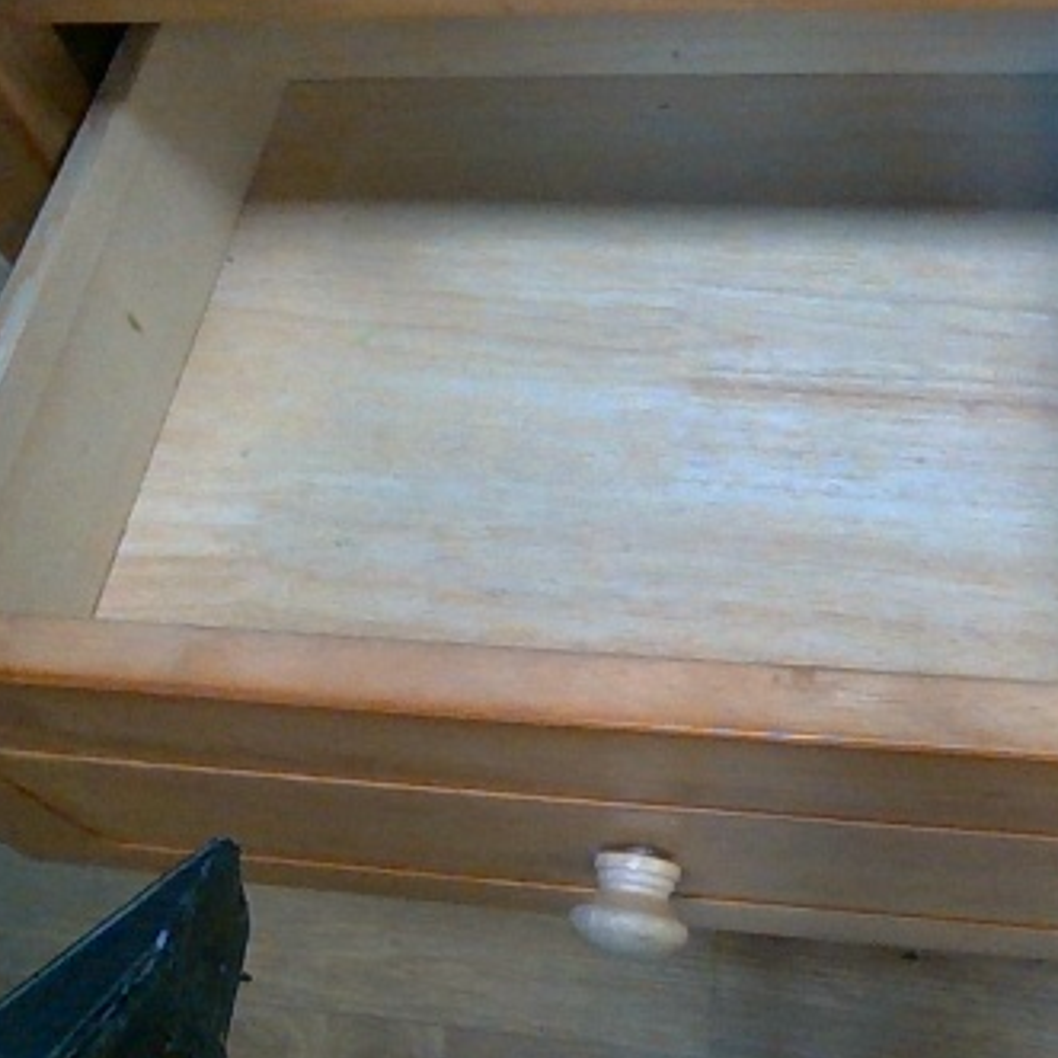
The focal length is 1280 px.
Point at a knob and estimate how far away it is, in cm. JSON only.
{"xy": [634, 902], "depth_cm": 25.6}
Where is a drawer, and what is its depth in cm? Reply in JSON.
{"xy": [580, 717], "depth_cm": 21.0}
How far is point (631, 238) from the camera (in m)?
0.391
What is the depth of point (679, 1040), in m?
0.566
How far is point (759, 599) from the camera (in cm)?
33.0
